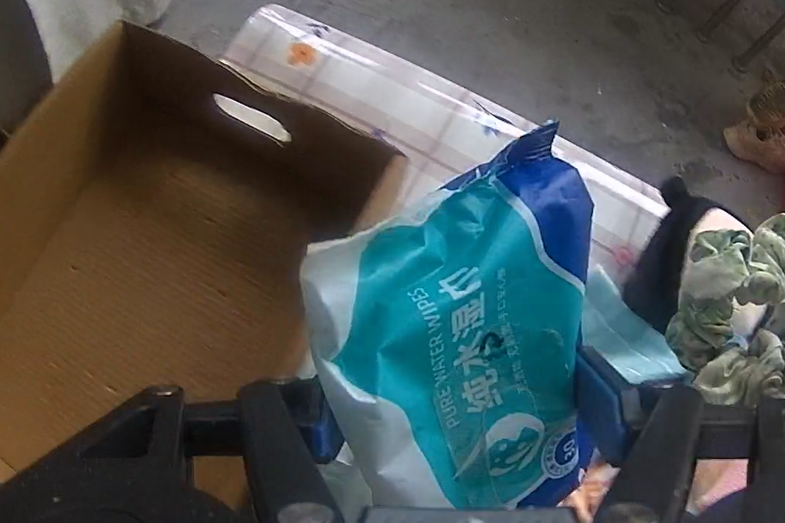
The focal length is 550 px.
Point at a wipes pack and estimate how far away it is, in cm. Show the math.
Location: (457, 345)
Opposite edges: (305, 313), (581, 316)
Size in the image = sqrt((581 - 305)^2 + (316 - 313)^2) = 276 px
Real size ≈ 6.4 cm
Depth = focal length * real size / size in the image = 550 * 6.4 / 276 = 12.8 cm
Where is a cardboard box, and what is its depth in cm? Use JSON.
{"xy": [96, 235], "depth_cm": 41.6}
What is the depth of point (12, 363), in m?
0.350
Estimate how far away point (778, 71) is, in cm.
142.6
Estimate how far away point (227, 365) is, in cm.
40.4
